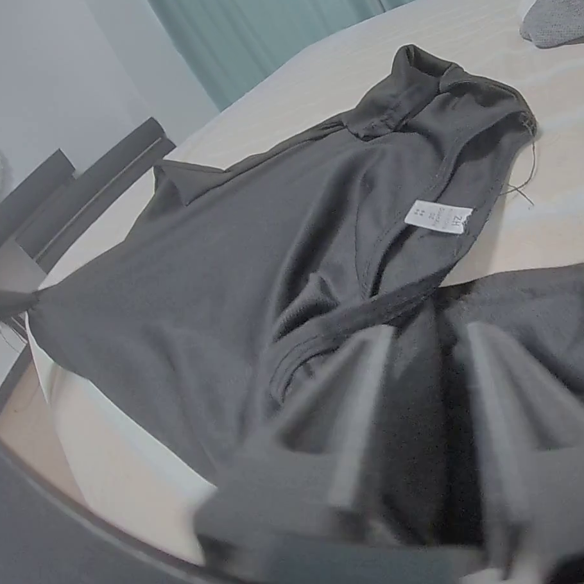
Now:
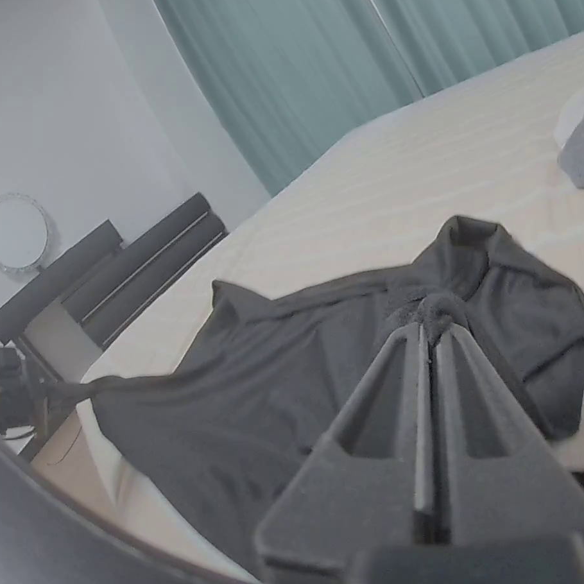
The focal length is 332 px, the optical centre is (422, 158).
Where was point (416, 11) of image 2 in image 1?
out of view
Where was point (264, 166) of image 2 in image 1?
[220, 90]
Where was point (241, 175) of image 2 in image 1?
[196, 100]
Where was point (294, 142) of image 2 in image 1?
[251, 63]
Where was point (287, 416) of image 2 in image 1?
[213, 265]
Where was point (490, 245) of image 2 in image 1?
[444, 79]
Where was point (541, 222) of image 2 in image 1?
[499, 74]
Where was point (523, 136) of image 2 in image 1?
[486, 21]
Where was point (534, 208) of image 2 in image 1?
[492, 66]
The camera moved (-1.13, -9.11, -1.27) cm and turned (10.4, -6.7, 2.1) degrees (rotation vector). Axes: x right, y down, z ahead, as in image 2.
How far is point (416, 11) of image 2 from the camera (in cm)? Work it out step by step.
In image 1: out of view, so can't triangulate
Estimated depth ~ 152.8 cm
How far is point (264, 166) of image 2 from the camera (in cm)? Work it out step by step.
In image 1: (220, 90)
Lens distortion: too large to triangulate
Estimated depth ~ 242.9 cm
